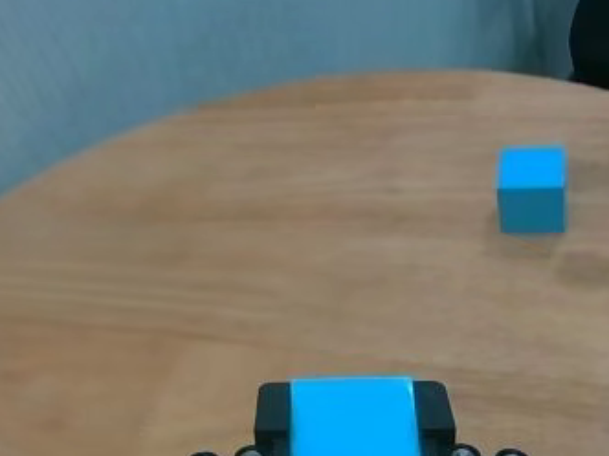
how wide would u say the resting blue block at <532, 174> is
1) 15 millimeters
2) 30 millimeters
2

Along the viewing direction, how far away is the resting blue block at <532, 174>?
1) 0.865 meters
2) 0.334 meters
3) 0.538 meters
2

